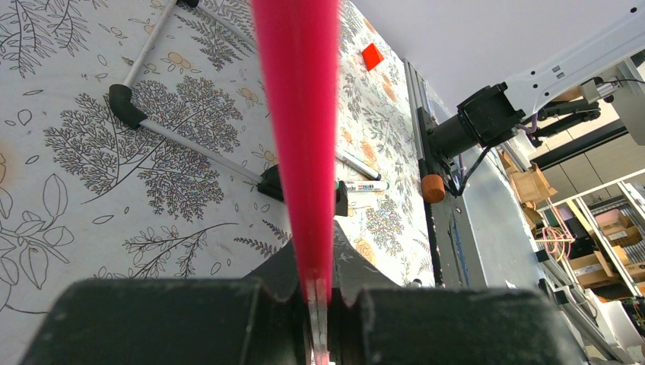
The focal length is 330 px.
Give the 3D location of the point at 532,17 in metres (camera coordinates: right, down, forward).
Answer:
(0.459, -0.371, 0.713)

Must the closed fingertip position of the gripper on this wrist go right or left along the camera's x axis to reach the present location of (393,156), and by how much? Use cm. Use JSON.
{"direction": "right", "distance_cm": 9.6}

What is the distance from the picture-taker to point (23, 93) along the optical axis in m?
0.150

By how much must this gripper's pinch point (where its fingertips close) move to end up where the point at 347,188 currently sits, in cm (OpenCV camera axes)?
(2.5, -1.6, 16.2)

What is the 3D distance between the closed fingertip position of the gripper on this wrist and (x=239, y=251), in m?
0.070

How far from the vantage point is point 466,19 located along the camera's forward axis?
2.385 feet

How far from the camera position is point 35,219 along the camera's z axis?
131 mm

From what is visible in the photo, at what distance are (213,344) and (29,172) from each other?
0.159 m

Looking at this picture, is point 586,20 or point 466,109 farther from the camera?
point 586,20

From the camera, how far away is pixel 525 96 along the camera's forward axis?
0.464 metres

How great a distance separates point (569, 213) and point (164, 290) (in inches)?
196.38

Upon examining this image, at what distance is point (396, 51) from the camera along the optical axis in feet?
2.598

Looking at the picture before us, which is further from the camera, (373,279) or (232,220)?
(232,220)

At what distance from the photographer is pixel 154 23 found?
0.232 m

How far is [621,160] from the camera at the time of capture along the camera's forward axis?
3951 millimetres

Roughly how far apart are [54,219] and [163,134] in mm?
76

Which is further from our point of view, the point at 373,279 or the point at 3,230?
the point at 3,230

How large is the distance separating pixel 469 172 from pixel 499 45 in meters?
0.393

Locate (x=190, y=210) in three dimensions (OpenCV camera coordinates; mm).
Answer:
(-76, 14, 184)

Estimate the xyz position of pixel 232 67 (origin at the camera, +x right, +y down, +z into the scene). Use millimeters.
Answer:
(-78, -101, 276)

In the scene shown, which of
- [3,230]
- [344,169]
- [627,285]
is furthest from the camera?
[627,285]

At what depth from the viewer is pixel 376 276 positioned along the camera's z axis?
0.270 ft

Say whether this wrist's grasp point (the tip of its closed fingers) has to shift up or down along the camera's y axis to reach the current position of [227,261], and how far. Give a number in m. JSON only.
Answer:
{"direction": "down", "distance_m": 0.025}

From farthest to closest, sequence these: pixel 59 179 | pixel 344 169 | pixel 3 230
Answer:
pixel 344 169
pixel 59 179
pixel 3 230

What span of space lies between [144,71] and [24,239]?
0.408ft

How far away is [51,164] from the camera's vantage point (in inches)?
5.68

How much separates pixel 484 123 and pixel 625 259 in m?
4.175
